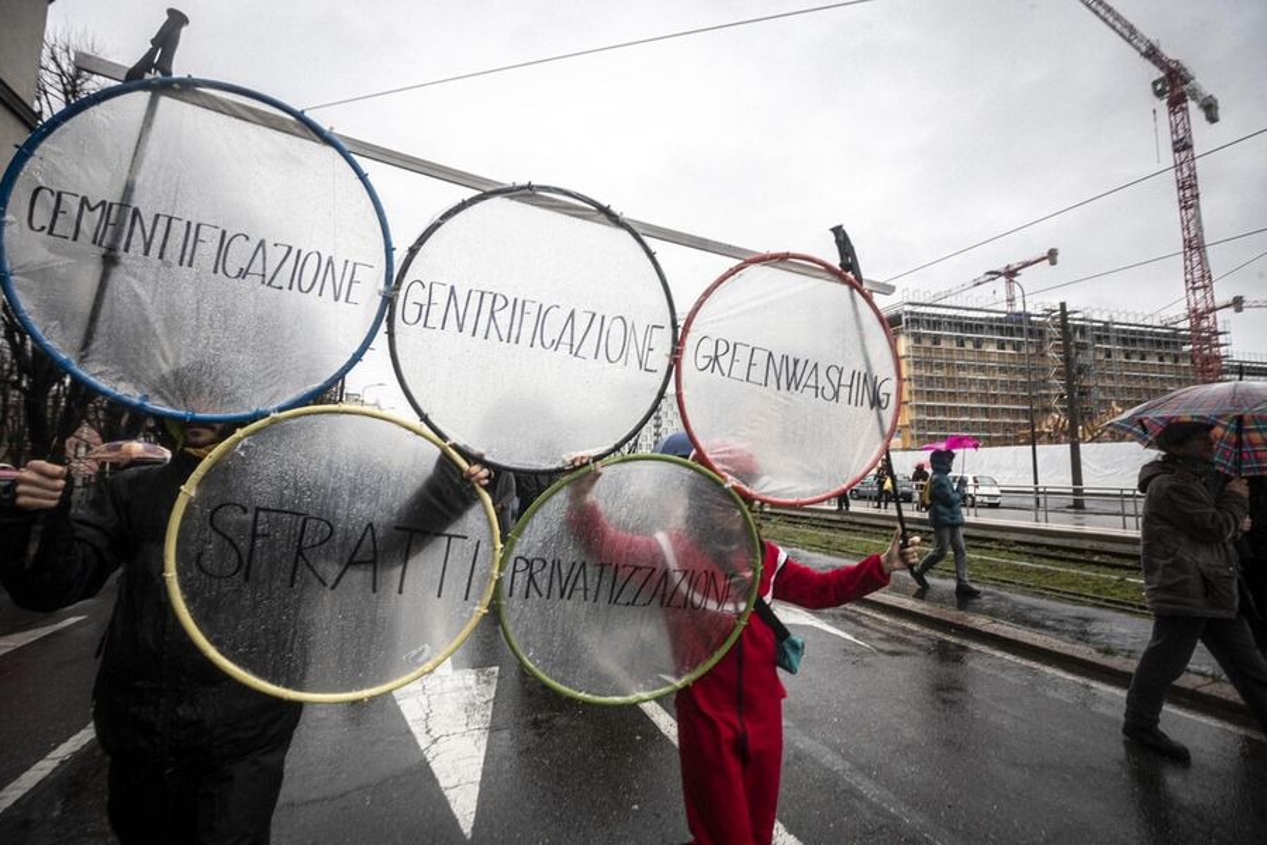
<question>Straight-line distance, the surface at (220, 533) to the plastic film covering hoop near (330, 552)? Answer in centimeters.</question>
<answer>Approximately 20.6 cm.</answer>
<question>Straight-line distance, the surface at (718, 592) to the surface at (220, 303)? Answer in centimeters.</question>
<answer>Approximately 122.9 cm.</answer>
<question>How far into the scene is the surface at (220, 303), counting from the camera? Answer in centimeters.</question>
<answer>It's about 132.5 cm away.</answer>
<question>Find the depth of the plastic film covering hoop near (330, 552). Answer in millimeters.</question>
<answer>The plastic film covering hoop near (330, 552) sits about 1376 mm away.</answer>
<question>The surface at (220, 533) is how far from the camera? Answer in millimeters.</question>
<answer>About 1319 mm from the camera.</answer>
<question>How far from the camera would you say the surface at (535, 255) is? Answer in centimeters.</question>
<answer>Roughly 145.2 cm.</answer>
